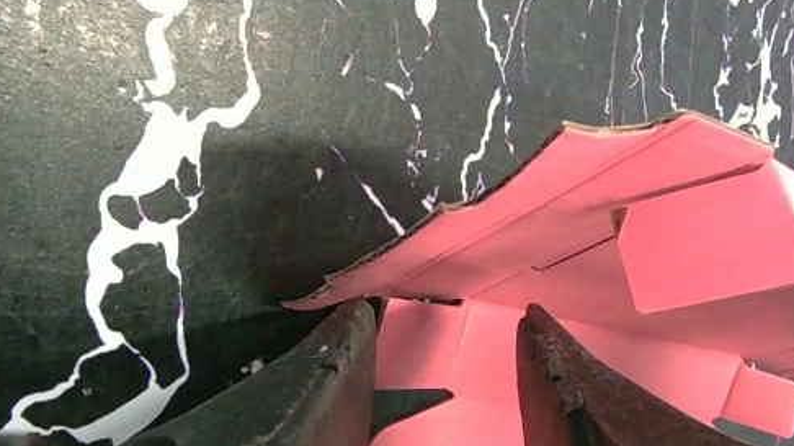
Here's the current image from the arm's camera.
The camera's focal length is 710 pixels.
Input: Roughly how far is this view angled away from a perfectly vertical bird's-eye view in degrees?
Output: 38
